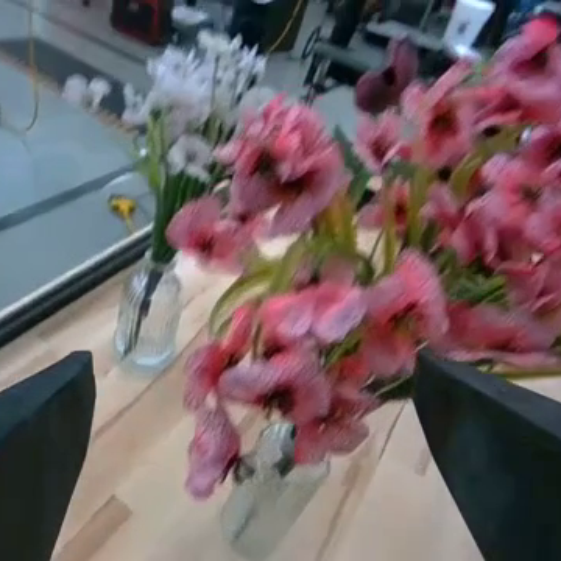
Sliding the white flower located at x=187, y=158 over to the vase located at x=150, y=310 would move it in the image in this vertical direction: down.
Best lateral move for the gripper to clear the white flower located at x=187, y=158: right.
To bring the vase located at x=150, y=310 to the horizontal middle of the image, push it to the right.
